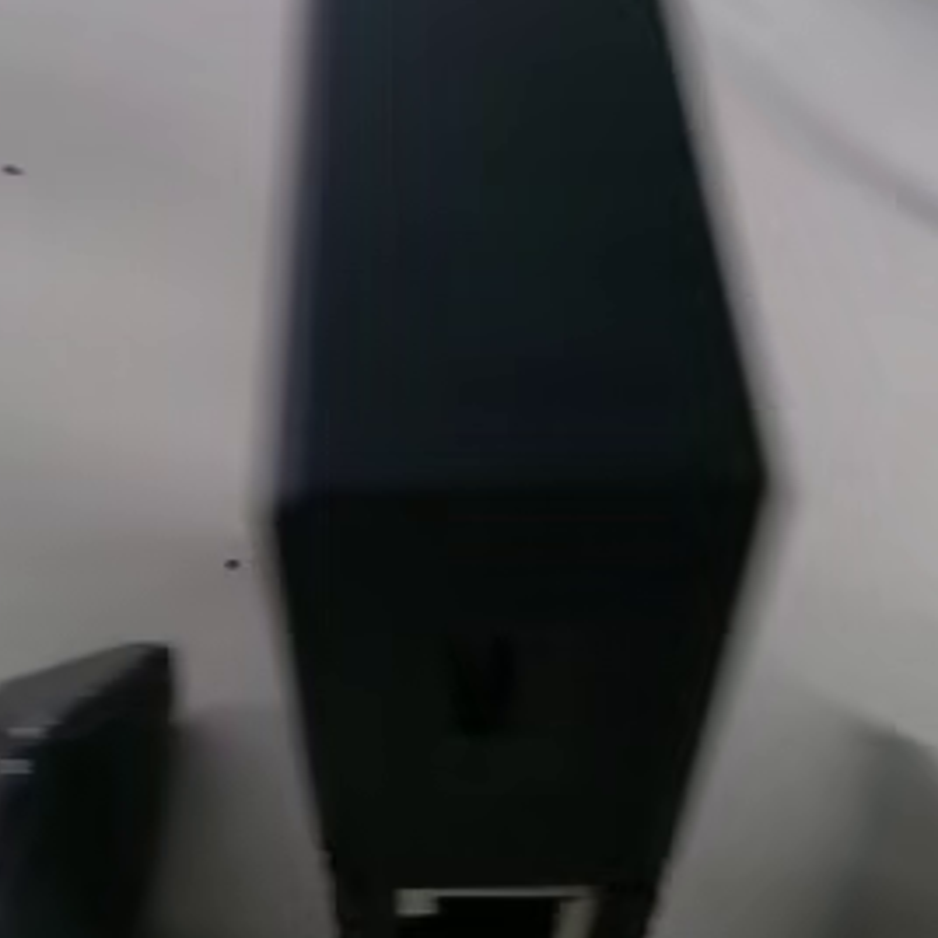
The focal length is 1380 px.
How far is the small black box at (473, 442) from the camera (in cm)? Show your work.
Actual span ≈ 2.0 cm
Opposite edges: (274, 442), (761, 442)
Apparent span = 761 − 274 = 487 px
Distance = focal length × actual span / apparent span = 1380 × 2.0 / 487 = 5.7 cm
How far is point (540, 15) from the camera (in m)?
0.072
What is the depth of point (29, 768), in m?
0.073
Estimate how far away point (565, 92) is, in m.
0.068
